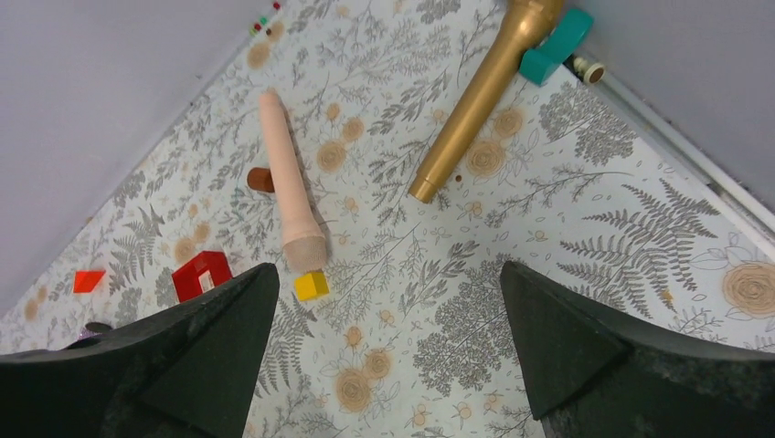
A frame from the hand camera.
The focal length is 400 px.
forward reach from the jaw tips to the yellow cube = 14cm
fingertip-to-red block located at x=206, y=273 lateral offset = Left: 24cm
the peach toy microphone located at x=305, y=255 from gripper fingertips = 29cm
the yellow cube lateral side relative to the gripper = Left
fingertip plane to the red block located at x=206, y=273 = 20cm
